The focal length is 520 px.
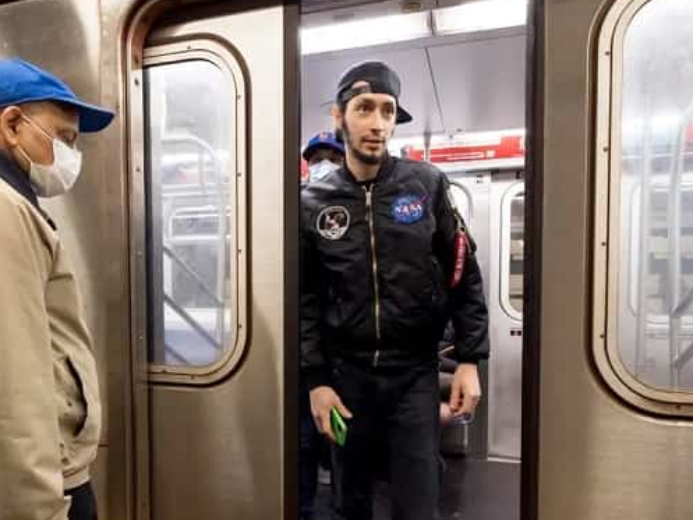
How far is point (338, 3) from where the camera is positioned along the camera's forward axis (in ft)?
7.23

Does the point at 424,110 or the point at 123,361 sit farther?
the point at 424,110

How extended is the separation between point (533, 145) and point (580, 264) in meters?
0.34

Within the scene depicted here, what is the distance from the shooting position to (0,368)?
3.20 ft

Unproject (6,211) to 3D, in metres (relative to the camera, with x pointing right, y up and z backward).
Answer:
(-0.68, 0.10, -1.03)

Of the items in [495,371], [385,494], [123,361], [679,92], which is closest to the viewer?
[679,92]

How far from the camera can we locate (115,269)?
1676 mm

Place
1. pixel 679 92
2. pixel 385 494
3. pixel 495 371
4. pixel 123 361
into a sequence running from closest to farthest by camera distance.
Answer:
pixel 679 92, pixel 123 361, pixel 385 494, pixel 495 371

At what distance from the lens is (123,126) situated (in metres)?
1.67

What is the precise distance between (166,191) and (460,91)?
2.54 m

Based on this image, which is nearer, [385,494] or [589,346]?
[589,346]

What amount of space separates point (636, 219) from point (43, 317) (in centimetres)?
141

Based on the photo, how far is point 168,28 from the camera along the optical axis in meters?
1.71

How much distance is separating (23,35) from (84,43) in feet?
0.82

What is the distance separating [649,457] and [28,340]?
1.46 meters

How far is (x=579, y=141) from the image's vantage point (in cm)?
135

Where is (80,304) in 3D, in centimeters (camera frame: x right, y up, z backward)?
(-65, -11, -125)

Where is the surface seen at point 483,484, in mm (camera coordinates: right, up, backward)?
(941, -1552, -3606)

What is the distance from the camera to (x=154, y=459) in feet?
5.74

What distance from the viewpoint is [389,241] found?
1.85m

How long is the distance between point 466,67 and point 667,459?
100 inches

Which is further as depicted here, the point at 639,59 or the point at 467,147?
the point at 467,147

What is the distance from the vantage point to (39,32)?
173 centimetres
